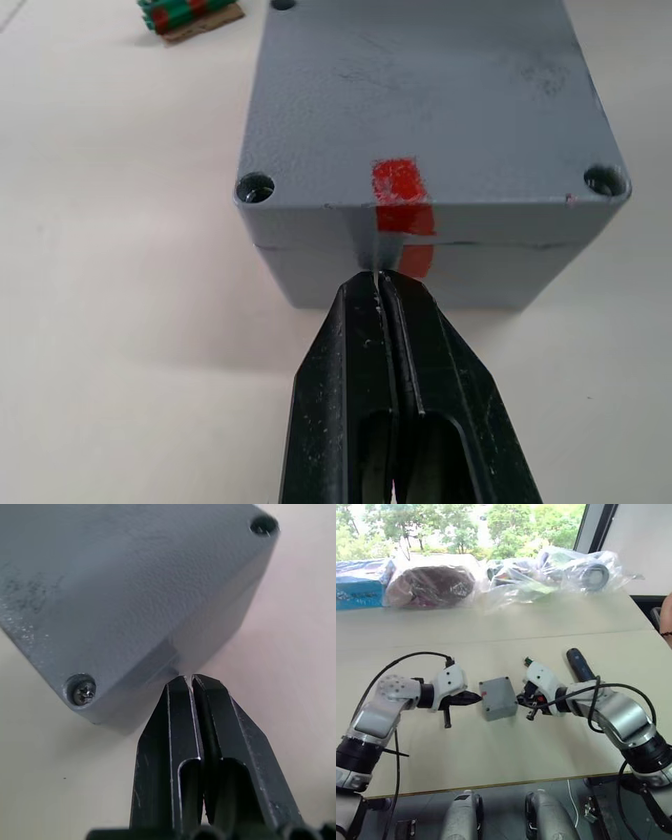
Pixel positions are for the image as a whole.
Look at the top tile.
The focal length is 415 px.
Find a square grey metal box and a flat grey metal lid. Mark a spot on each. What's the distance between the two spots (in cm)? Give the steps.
Square grey metal box: at (462, 275), depth ~ 10.4 cm
Flat grey metal lid: at (420, 106), depth ~ 8.9 cm
Gap in the image plane ~ 4.0 cm
Depth gap = 10.4 - 8.9 = 1.5 cm
Straight-line distance = sqrt(gap in the image plane**2 + depth gap**2) = sqrt(4.0**2 + 1.5**2) = 4.3 cm
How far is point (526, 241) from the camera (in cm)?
8.8
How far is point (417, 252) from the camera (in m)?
0.093
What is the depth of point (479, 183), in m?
0.078
